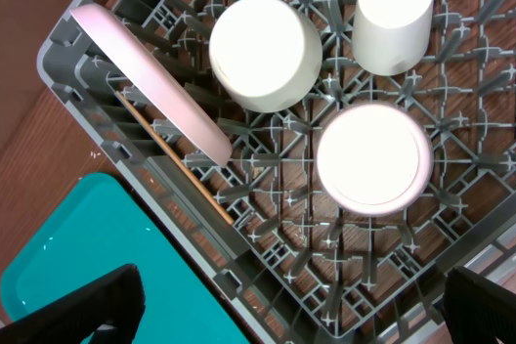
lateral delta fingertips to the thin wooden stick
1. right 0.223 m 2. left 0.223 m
2. left 0.223 m
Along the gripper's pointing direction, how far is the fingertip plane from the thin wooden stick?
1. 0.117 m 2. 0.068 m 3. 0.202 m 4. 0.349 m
4. 0.349 m
